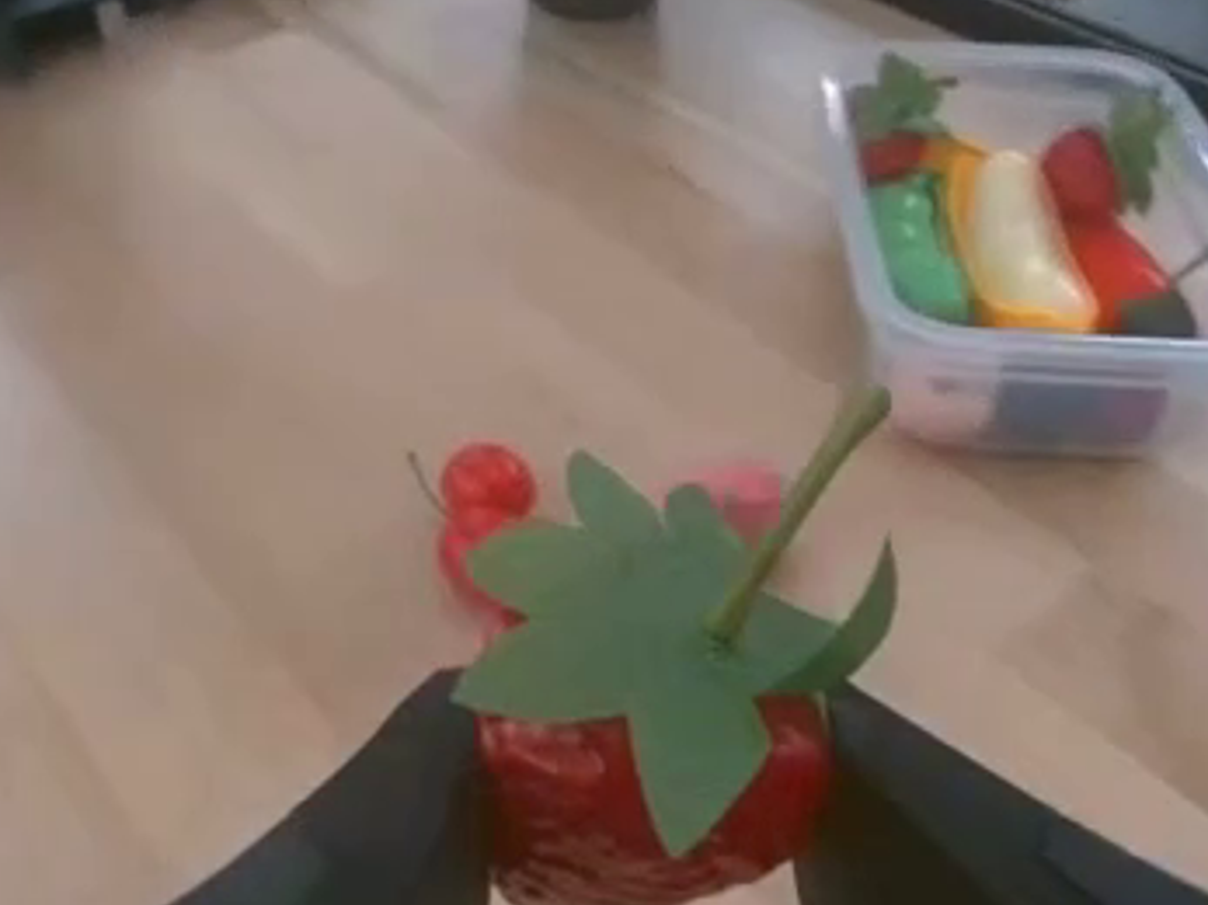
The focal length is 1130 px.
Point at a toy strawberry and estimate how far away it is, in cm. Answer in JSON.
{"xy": [652, 722], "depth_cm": 8.4}
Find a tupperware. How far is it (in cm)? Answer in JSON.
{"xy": [1018, 391], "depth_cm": 30.2}
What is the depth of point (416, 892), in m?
0.061
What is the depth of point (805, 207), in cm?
43.0
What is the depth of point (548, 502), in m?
0.325
